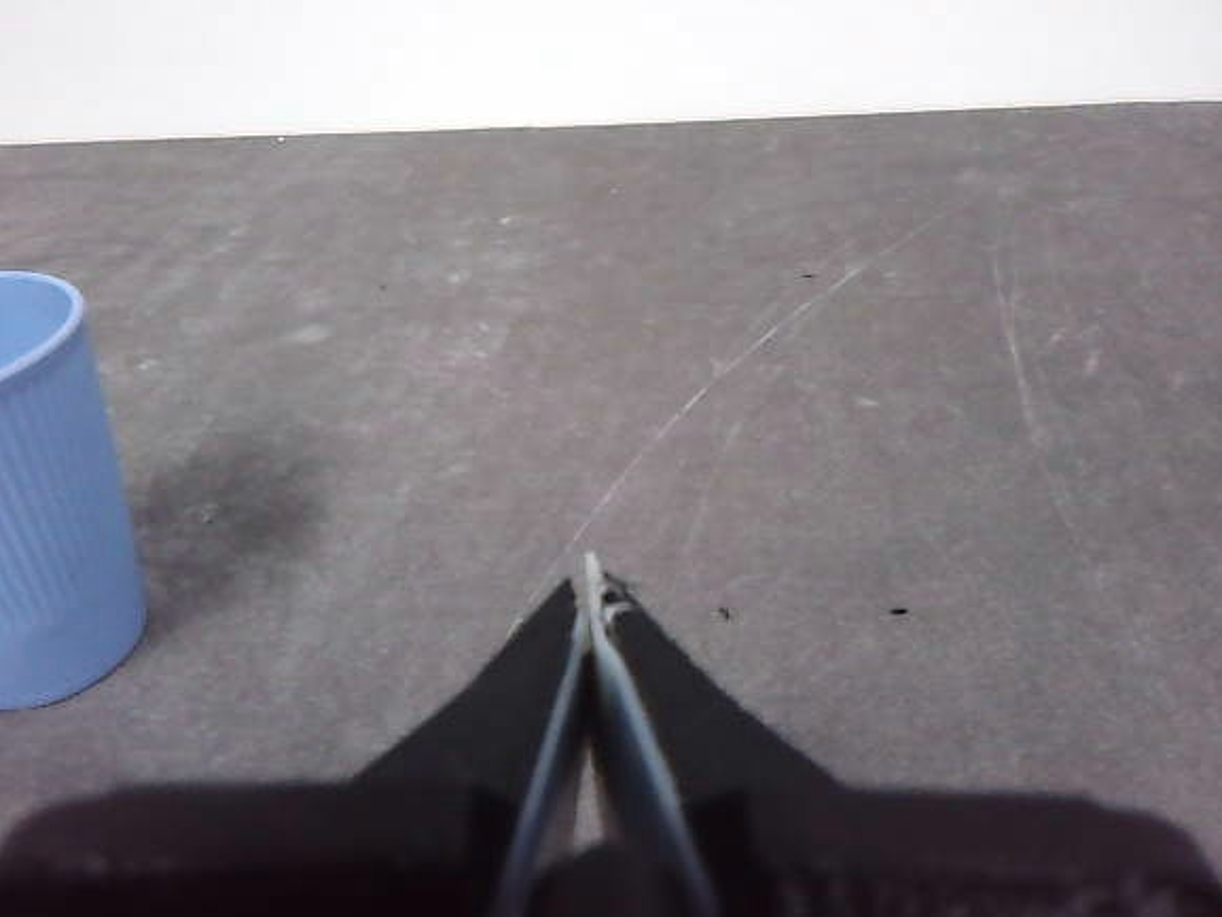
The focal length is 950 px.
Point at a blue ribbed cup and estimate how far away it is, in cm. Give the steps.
Pixel: (20, 596)
Opposite edges: (21, 274), (21, 706)
Span in pixels = 706 - 274 = 432 px
Actual span: about 12.1 cm
Distance from the camera = focal length * actual span / span in pixels = 950 * 12.1 / 432 = 26.6 cm
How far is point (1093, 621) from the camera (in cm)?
28.1
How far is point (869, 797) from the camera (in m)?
0.058
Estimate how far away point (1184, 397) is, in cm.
37.3
